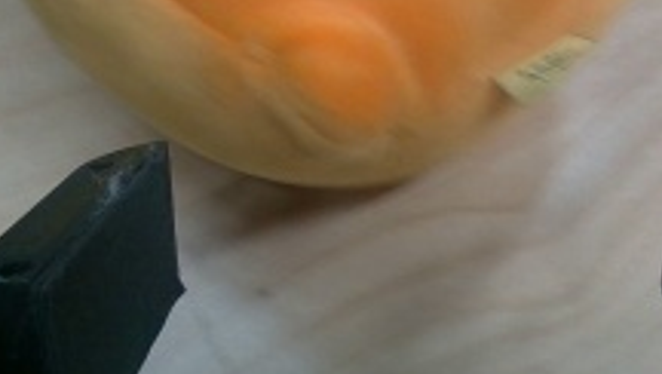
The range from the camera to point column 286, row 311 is 154 mm.
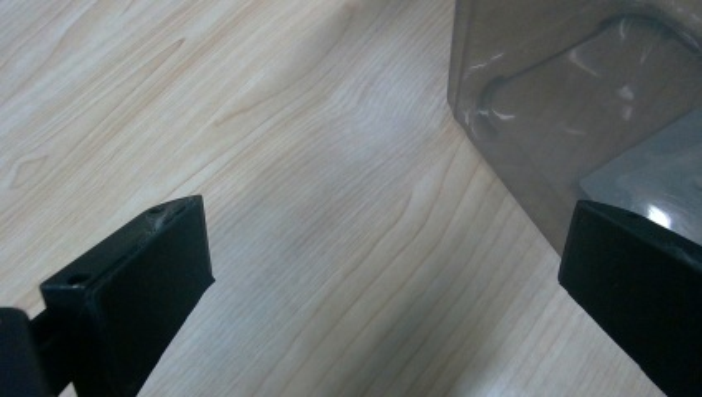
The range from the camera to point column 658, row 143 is 154 mm.
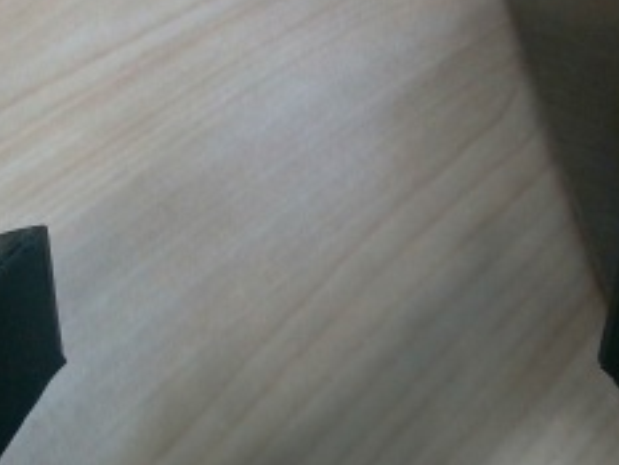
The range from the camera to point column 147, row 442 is 124 mm.
